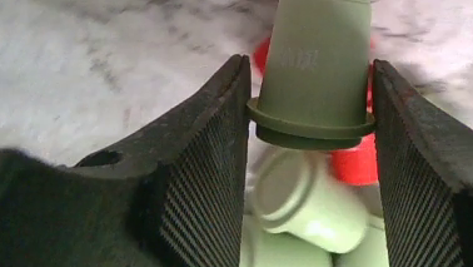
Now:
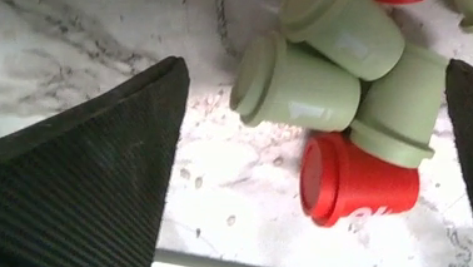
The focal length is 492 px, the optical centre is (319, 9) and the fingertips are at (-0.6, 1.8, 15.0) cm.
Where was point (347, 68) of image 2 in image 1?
[318, 245]
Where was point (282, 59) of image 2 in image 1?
[261, 249]
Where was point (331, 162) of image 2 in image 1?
out of view
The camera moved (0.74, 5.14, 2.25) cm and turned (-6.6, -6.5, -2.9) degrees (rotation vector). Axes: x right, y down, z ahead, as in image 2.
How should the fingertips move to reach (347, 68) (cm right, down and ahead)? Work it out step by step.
In image 1: (318, 245)
Lens distortion: small
Without the rotation = (318, 245) rotated by (6.6, 6.5, 2.9) degrees = (363, 181)
Disparity in y = 181 − 68 = 113 px
Pixels from centre = 181 − 9 = 172 px
Depth = (focal length × move down − pixels from centre × move ahead) / disparity = (492 × 5.14 − 172 × 2.25) / 113 = (2528.88 − 387) / 113 = 2141.88 / 113 = 19.0 cm
Right of the camera = (x − centre x) × depth / focal length = (347 − 319) × 19.0 / 492 = 1.1 cm
Down from the camera = (y − centre y) × depth / focal length = (68 − 9) × 19.0 / 492 = 2.3 cm
Offset = (right, down, depth) − fingertips = (1.1, 2.3, 19.0) − (-0.6, 1.8, 15.0) = (1.7, 0.5, 4.0) cm
Between the fingers? no
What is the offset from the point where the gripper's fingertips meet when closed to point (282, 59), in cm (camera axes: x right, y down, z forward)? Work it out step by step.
In image 1: (261, 249)
Lens distortion: small
Without the rotation = (261, 249) rotated by (6.6, 6.5, 2.9) degrees = (309, 179)
Disparity in y = 179 − 59 = 120 px
Pixels from centre = 179 − 9 = 170 px
Depth = (focal length × move down − pixels from centre × move ahead) / disparity = (492 × 5.14 − 170 × 2.25) / 120 = (2528.88 − 382.5) / 120 = 2146.38 / 120 = 17.9 cm
Right of the camera = (x − centre x) × depth / focal length = (282 − 319) × 17.9 / 492 = -1.3 cm
Down from the camera = (y − centre y) × depth / focal length = (59 − 9) × 17.9 / 492 = 1.8 cm
Offset = (right, down, depth) − fingertips = (-1.3, 1.8, 17.9) − (-0.6, 1.8, 15.0) = (-0.7, 0.0, 2.9) cm
Between the fingers? no
